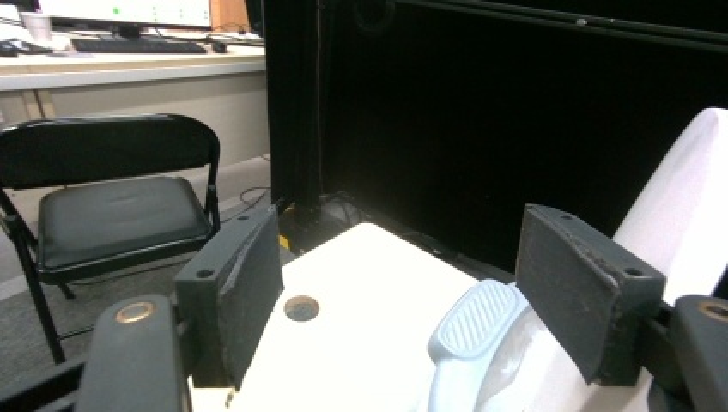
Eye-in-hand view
Looking at this photo, is the surface at [656, 109] or the surface at [127, 62] farther from where the picture was taken?
Answer: the surface at [127, 62]
Looking at this photo, is the surface at [313, 278] or the surface at [279, 342] farther from where the picture was taken?
Answer: the surface at [313, 278]
Looking at this photo, is the surface at [323, 337] or the surface at [19, 38] farther from where the picture was taken?
Answer: the surface at [19, 38]
The surface at [301, 278] is how far from the camera in centimetres?
Answer: 57.0 cm
What's the as-the-crow-flies distance from the surface at [656, 109] to the surface at [323, 337] in centimetres?
Answer: 87.8 cm
Say how far the surface at [19, 38] is from the surface at [313, 278]. Report lengths in centimetres.
Answer: 146.6 cm
